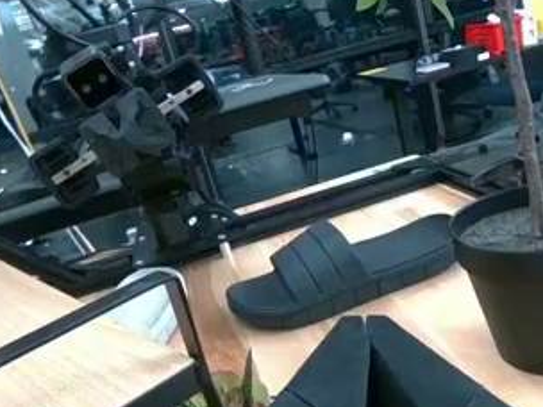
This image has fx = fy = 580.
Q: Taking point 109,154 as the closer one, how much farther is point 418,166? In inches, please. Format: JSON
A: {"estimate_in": 11.1}
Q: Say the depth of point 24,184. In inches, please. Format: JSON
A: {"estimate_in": 49.1}
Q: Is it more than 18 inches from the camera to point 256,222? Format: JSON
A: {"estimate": true}
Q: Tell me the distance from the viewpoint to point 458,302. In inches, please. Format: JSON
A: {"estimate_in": 19.4}
